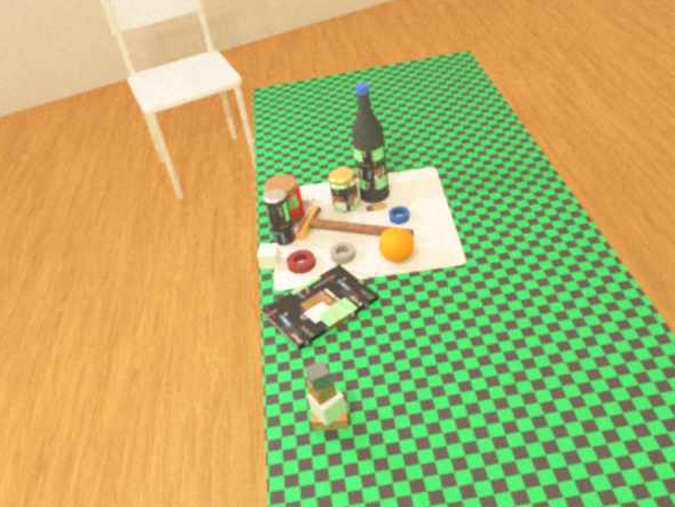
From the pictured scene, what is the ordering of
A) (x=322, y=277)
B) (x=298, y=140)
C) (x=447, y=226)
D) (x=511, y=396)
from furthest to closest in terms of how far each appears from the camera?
1. (x=298, y=140)
2. (x=447, y=226)
3. (x=322, y=277)
4. (x=511, y=396)

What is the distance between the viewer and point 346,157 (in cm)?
183.3

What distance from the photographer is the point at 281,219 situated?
59.33 inches

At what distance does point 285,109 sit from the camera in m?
2.113

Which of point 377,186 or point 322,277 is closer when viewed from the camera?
point 322,277

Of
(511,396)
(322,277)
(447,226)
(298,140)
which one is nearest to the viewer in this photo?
(511,396)

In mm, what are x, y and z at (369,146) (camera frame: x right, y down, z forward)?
(75, -252, 1541)

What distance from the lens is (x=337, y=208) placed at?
5.326ft

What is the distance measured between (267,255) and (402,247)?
0.306 metres

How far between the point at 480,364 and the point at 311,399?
32.6 centimetres

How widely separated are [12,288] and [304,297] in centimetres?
177.2

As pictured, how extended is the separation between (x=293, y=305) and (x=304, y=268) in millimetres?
116

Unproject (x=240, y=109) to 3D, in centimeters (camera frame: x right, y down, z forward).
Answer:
(-42.9, -63.4, 288.9)

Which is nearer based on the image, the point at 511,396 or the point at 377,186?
the point at 511,396

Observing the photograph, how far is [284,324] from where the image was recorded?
133.9 cm

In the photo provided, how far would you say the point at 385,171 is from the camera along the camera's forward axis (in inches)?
63.32

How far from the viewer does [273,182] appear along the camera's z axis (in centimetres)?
158.8

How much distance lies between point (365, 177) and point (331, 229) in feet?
0.512

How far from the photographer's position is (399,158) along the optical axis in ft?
5.875

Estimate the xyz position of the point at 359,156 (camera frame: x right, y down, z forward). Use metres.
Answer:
(0.052, -0.232, 1.570)

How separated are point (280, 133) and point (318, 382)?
1100 mm

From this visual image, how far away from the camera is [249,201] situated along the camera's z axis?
114.42 inches
